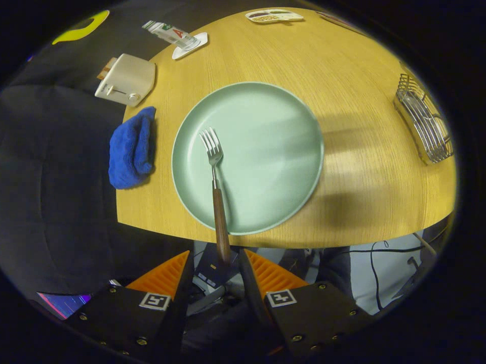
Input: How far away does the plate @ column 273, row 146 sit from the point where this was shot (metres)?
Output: It's about 0.177 m away.
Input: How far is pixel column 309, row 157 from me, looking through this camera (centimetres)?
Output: I'd estimate 15.5 cm.
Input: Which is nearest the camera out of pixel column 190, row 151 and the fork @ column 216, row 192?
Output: Going with the fork @ column 216, row 192.
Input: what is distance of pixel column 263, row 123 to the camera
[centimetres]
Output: 18.2 cm from the camera.
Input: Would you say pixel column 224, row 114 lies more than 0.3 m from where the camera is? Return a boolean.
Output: false
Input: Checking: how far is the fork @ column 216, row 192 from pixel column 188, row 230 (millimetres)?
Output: I'd say 109 mm.
